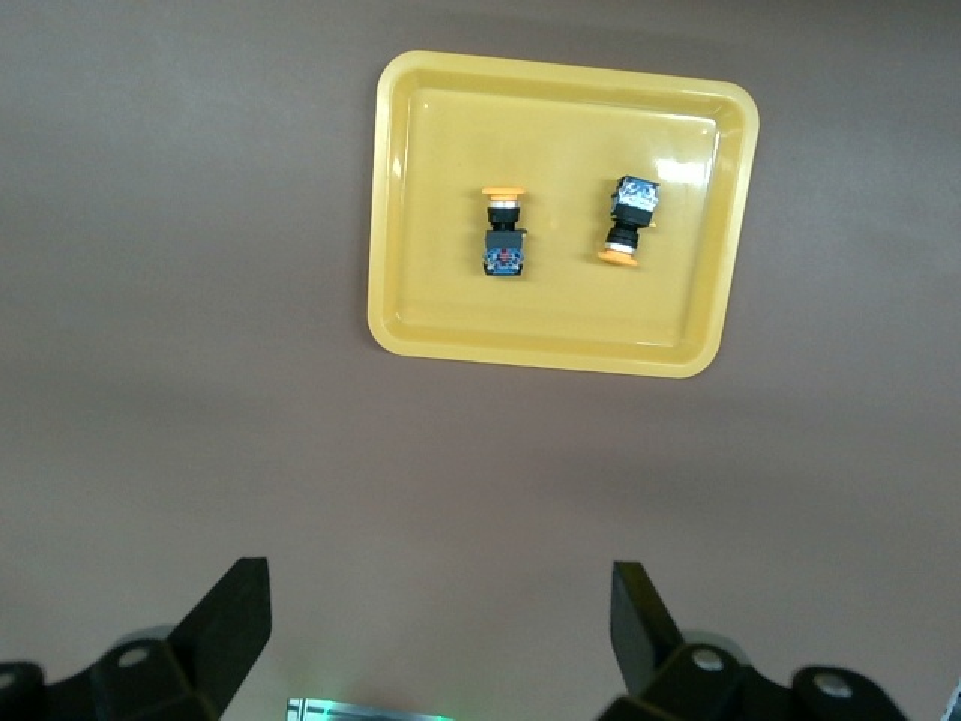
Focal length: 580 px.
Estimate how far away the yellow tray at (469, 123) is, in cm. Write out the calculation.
Actual size ≈ 33.3 cm
Edge pixels: (373, 199), (739, 234)
Size in pixels = sqrt((739 - 373)^2 + (234 - 199)^2) = 368 px
Depth = focal length * actual size / size in pixels = 580 * 33.3 / 368 = 52.5 cm
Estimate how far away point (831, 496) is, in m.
0.617
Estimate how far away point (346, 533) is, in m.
0.620
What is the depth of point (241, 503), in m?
0.611
